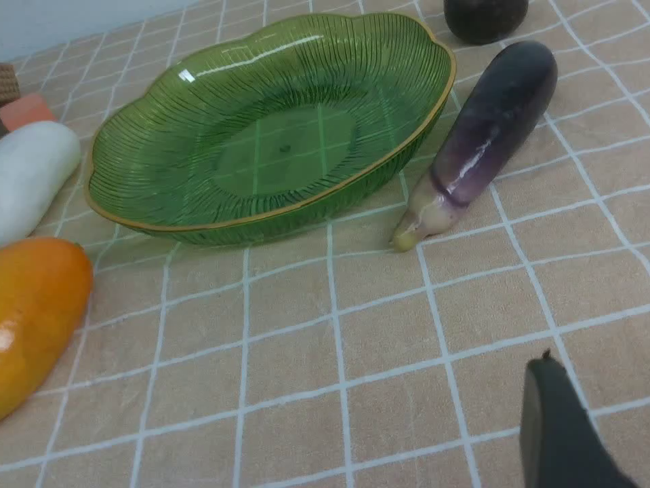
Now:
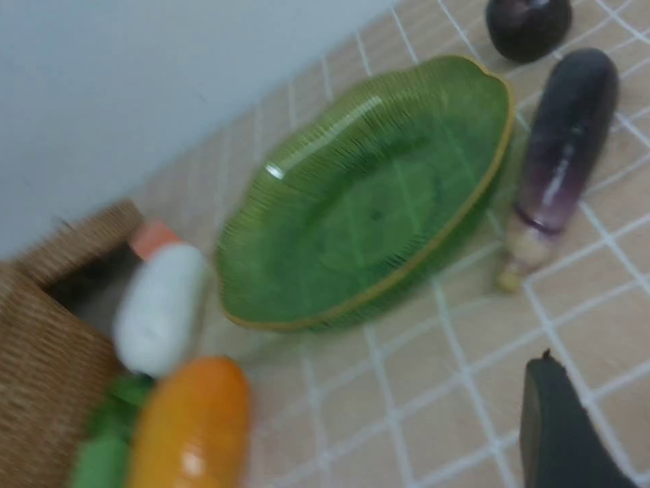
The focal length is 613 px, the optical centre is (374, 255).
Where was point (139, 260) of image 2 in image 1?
[3, 130]
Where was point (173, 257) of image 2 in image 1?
[43, 134]
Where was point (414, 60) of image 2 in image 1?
[362, 12]
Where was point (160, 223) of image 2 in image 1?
[37, 98]
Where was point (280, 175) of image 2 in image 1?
[190, 83]
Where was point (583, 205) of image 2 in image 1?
[493, 188]
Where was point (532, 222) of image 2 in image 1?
[443, 191]
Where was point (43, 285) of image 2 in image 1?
out of view
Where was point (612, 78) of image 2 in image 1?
[552, 76]
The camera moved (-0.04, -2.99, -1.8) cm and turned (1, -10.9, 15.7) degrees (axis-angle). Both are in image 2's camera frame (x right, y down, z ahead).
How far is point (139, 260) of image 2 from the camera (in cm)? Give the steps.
Same point in image 1: (3, 130)
Lens distortion: small
With the camera's turn undone = (3, 130) rotated by (-1, 10.9, -15.7) degrees = (131, 232)
Parallax in y = 232 - 260 = -28 px
Pixels from centre = 232 - 255 = -23 px
Depth = (focal length × move down - pixels from centre × move ahead) / parallax = (613 × (-2.99) - (-23) × (-1.8)) / (-28) = (-1832.87 - 41.4) / (-28) = -1874.27 / (-28) = 66.9 cm
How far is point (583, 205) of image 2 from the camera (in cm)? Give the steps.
Same point in image 1: (493, 188)
Lens distortion: small
With the camera's turn undone = (493, 188) rotated by (-1, 10.9, -15.7) degrees = (595, 148)
Parallax in y = 148 - 205 = -57 px
Pixels from centre = 148 - 255 = -107 px
Depth = (focal length × move down - pixels from centre × move ahead) / parallax = (613 × (-2.99) - (-107) × (-1.8)) / (-57) = (-1832.87 - 192.6) / (-57) = -2025.47 / (-57) = 35.5 cm
